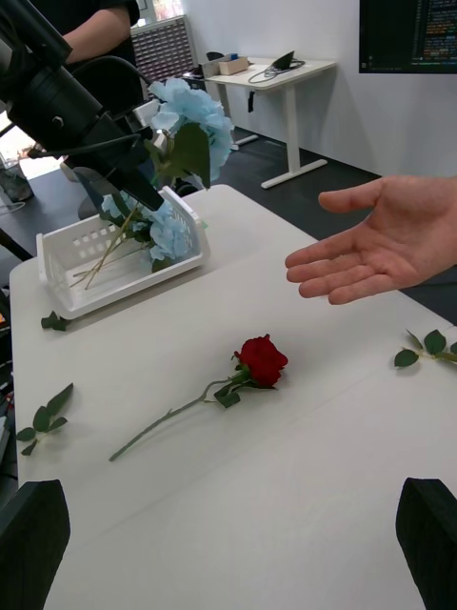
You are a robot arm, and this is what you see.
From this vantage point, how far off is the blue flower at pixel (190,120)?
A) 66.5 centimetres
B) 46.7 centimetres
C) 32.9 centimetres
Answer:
B
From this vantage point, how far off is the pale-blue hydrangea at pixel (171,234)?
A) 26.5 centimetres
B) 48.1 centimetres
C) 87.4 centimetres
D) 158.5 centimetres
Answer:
C
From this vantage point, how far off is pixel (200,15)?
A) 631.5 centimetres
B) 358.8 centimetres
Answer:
B
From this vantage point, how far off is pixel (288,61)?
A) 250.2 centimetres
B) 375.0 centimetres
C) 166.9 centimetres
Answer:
A
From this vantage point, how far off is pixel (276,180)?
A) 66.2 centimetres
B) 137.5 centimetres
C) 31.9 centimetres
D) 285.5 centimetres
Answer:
D
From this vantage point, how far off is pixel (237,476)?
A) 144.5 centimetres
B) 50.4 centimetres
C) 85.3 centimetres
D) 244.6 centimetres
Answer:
B
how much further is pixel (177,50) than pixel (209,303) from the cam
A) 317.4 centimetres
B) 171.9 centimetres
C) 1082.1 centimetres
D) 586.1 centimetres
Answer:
A
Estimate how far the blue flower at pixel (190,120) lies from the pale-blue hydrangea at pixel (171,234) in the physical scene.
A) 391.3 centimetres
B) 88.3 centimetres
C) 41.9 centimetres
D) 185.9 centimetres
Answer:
C
